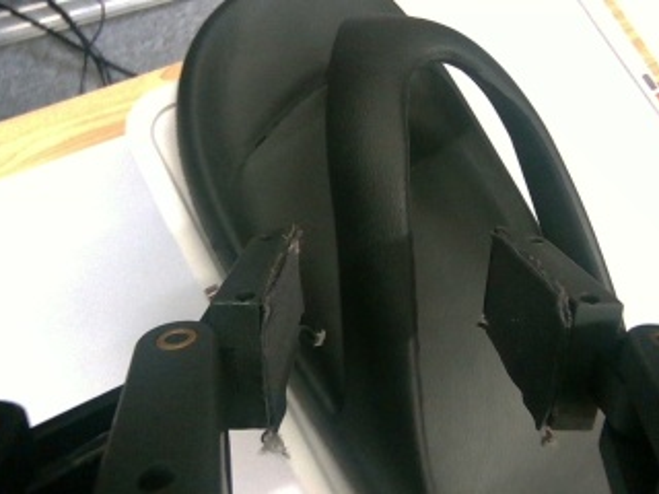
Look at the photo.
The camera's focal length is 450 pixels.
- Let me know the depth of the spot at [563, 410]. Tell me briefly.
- Estimated at 7.8 cm.
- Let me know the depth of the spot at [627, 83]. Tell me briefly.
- Estimated at 43.0 cm.
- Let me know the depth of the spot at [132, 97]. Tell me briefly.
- Estimated at 38.8 cm.
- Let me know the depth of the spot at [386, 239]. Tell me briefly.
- Estimated at 11.1 cm.
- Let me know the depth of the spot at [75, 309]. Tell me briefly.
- Estimated at 33.1 cm.
